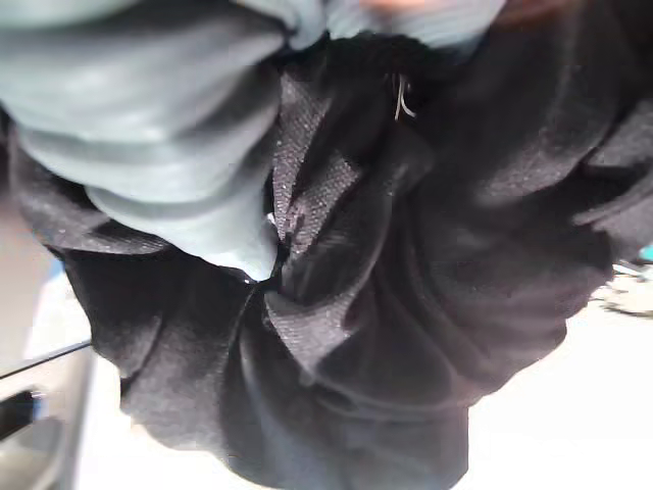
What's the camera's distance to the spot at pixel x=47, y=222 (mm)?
75 mm.

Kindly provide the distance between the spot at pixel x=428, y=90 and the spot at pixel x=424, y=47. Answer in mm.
11 mm.

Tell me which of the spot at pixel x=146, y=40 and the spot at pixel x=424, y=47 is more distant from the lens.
The spot at pixel x=424, y=47.

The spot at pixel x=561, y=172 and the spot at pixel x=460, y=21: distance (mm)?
41 mm.

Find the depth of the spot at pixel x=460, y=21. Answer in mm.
68 mm.

